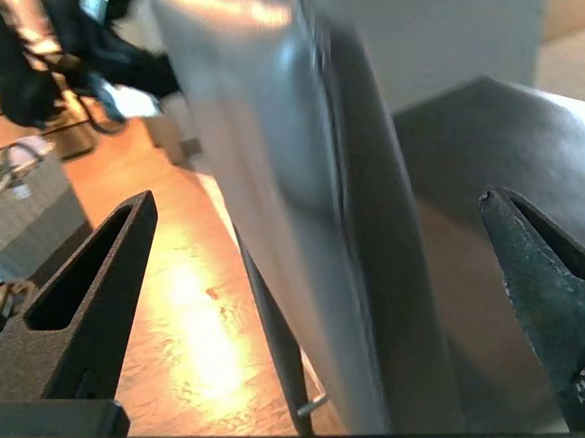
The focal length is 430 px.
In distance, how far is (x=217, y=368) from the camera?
0.952 metres

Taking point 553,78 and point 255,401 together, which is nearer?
point 255,401

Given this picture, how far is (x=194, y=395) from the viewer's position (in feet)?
2.986

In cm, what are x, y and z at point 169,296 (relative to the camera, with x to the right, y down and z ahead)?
(-34.0, 21.7, 118.3)

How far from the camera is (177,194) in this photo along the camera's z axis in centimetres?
166.9

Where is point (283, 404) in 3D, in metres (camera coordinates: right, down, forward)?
(-0.016, 0.374, 0.857)

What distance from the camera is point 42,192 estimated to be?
1280 mm

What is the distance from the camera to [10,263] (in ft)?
3.873

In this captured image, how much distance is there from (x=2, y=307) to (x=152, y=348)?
1.917 ft

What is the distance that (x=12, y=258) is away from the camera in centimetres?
118.8

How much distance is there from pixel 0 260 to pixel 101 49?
37.89 inches

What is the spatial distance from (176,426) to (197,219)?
0.758 m

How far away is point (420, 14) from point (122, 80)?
484 millimetres

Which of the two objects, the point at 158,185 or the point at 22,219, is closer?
the point at 22,219

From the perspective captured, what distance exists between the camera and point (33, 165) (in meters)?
1.256

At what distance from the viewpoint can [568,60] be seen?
1.979 meters

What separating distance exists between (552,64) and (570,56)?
0.418ft

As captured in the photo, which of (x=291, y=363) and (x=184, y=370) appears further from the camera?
(x=184, y=370)

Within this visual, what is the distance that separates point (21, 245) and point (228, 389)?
2.520ft

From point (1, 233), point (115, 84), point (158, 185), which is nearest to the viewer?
point (115, 84)

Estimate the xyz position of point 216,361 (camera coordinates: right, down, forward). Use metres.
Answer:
(-0.171, 0.324, 0.970)

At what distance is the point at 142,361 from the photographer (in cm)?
101.6

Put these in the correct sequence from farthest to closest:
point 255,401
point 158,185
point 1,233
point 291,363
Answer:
point 158,185, point 1,233, point 255,401, point 291,363
